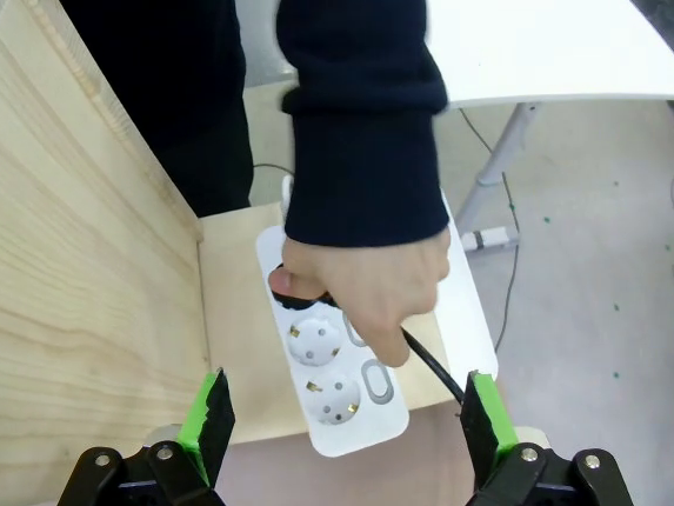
The 3D distance between point (464, 111) and point (628, 137) comes to 0.85 metres.
The 3D distance between point (401, 504) and point (513, 379) comes to 1.05 metres.
The 3D distance between point (646, 118) and point (127, 330) comes to 2.34 metres.
